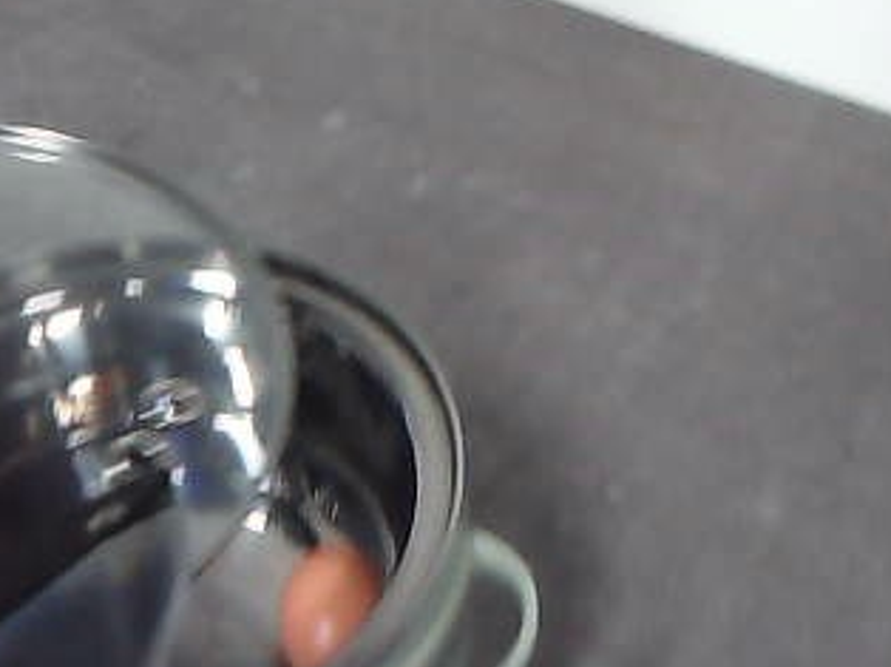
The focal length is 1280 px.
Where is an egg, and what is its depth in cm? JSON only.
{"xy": [330, 605], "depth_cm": 46.2}
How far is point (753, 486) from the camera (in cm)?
63.1
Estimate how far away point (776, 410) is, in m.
0.67
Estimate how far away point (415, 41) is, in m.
0.87
